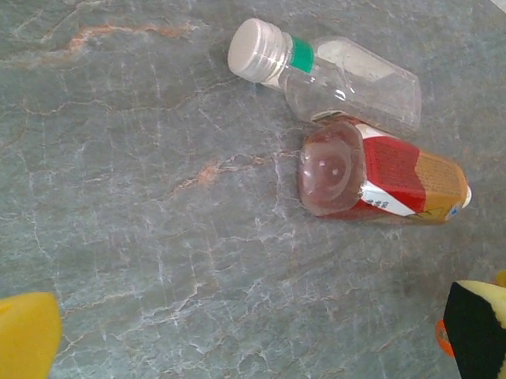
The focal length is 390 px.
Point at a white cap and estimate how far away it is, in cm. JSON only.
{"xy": [258, 50], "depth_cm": 25.2}
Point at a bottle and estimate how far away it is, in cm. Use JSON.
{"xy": [329, 76], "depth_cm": 27.6}
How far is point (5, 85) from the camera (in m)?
0.20
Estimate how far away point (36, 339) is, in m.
0.09
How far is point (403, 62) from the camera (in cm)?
42.9
